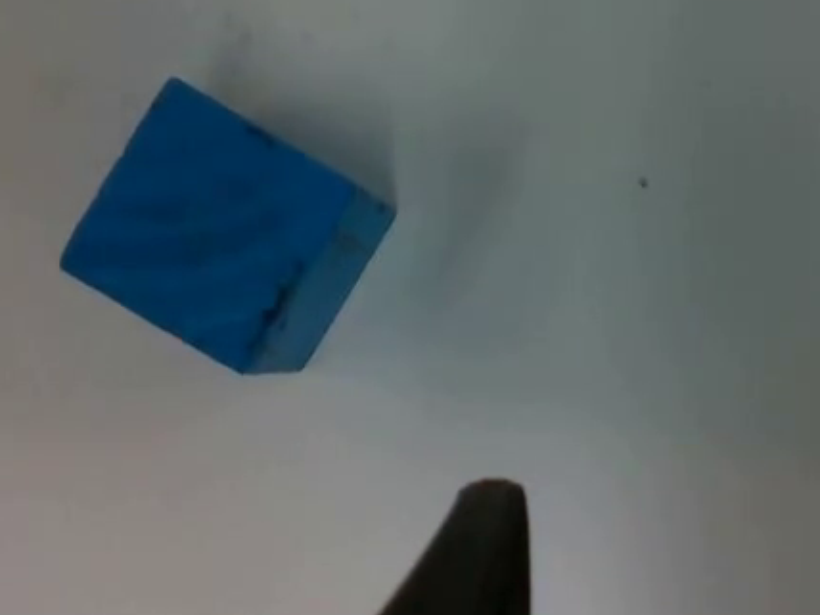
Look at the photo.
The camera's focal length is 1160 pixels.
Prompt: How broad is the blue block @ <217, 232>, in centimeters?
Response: The physical width of the blue block @ <217, 232> comes out to 6.5 centimeters.

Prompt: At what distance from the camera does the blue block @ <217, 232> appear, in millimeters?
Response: The blue block @ <217, 232> is at a depth of 259 millimeters.

